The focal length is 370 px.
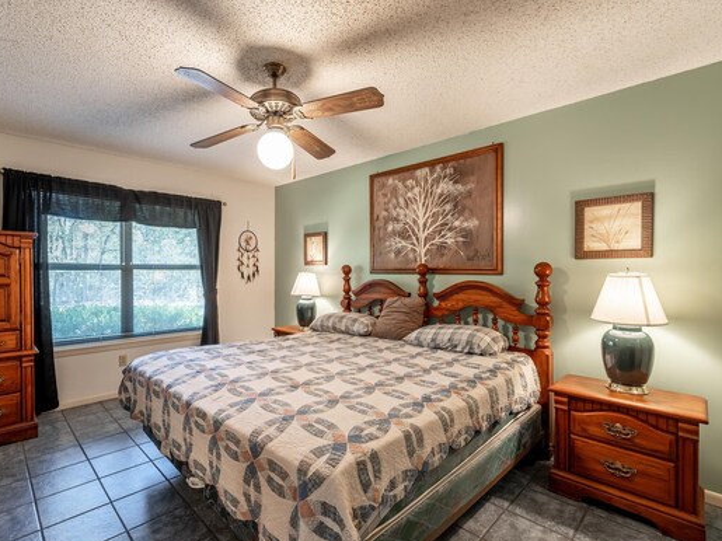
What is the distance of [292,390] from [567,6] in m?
2.20

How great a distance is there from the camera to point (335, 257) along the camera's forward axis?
14.2ft

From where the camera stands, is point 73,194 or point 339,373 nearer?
point 339,373

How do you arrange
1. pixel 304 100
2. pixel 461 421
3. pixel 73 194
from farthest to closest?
1. pixel 73 194
2. pixel 304 100
3. pixel 461 421

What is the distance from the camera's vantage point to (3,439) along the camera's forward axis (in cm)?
251

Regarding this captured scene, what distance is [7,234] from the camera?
260 centimetres

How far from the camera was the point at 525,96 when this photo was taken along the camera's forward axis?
2628 millimetres

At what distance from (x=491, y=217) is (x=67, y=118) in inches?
137

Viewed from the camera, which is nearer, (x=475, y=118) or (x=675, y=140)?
(x=675, y=140)

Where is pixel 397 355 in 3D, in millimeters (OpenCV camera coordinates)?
(246, 606, 2636)

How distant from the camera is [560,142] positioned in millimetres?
2814

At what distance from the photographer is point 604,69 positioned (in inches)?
91.5

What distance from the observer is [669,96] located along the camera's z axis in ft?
7.94

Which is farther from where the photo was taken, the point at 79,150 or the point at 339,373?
the point at 79,150

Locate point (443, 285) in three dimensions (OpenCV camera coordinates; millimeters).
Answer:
(733, 137, 3418)

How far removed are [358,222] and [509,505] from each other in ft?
9.37

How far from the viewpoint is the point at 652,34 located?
6.59 feet

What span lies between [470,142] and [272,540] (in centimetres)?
312

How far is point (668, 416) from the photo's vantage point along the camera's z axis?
1978mm

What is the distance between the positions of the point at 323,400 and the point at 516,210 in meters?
2.20

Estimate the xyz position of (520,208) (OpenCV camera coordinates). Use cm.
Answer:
(123, -48, 299)

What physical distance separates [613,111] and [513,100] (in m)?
0.62

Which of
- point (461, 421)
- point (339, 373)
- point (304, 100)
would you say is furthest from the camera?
point (304, 100)
